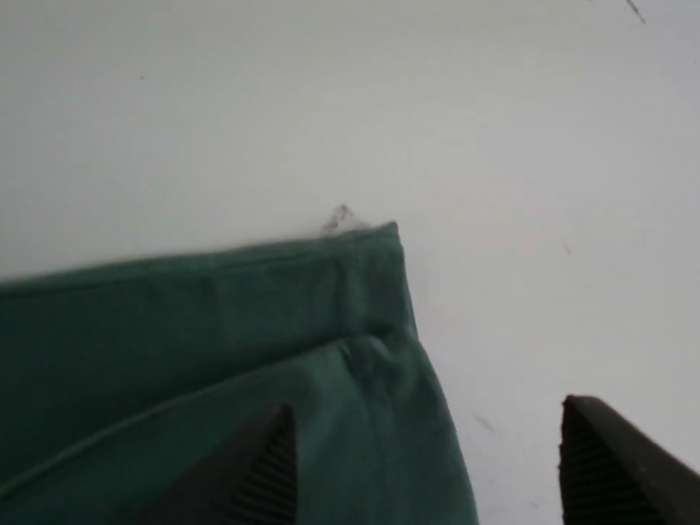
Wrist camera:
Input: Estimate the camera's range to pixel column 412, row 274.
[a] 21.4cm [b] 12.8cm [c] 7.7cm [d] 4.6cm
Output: [a]
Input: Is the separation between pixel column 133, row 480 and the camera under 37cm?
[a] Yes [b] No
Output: [a]
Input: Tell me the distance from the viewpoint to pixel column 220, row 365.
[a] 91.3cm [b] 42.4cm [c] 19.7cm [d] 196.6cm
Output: [c]
